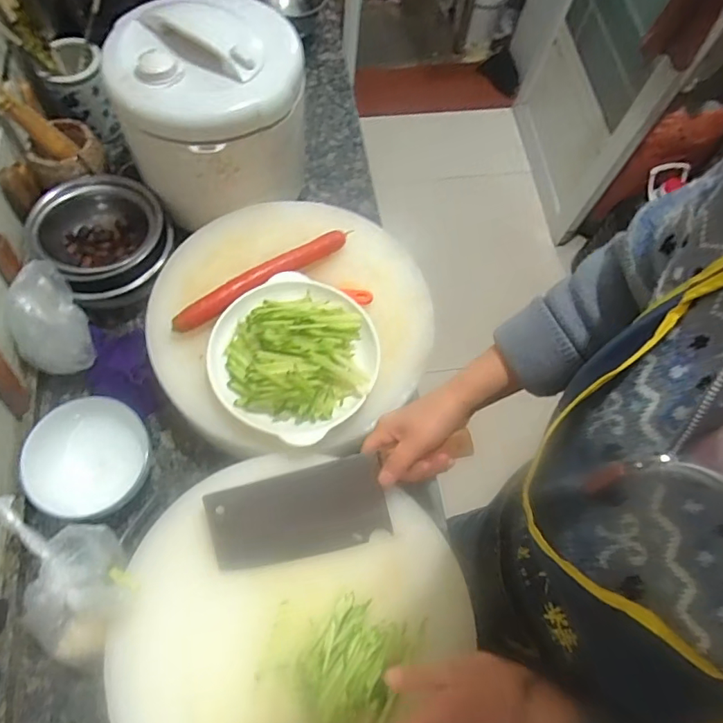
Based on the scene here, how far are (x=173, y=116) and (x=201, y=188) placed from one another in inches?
3.92

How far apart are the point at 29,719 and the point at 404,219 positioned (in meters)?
1.918

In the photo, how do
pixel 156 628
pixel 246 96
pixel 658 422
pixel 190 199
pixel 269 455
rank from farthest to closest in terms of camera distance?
pixel 190 199 → pixel 246 96 → pixel 269 455 → pixel 156 628 → pixel 658 422

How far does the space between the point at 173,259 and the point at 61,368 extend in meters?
0.206

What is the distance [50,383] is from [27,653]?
1.109 ft

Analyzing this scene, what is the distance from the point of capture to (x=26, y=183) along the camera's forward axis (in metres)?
0.697

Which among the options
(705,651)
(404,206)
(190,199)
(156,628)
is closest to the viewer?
(705,651)

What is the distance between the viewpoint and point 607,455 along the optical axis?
0.992ft

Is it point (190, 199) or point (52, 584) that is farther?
point (190, 199)

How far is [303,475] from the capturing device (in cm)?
52.1

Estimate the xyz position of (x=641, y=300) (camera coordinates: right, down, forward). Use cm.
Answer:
(23.4, -5.0, 43.8)

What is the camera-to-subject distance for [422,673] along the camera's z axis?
435mm

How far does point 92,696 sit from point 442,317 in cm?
179.2

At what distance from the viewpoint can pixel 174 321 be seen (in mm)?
601

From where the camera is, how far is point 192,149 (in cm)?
62.2

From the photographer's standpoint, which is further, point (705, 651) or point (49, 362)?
point (49, 362)

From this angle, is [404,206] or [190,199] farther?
[404,206]

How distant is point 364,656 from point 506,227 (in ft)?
6.344

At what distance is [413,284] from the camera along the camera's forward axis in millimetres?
687

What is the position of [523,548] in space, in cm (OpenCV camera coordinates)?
(15.5, 18.3, 47.9)

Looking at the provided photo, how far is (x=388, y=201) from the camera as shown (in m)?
2.045

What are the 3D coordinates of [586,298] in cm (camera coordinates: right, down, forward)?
(20.7, -5.7, 48.0)

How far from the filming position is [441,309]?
209.6 cm
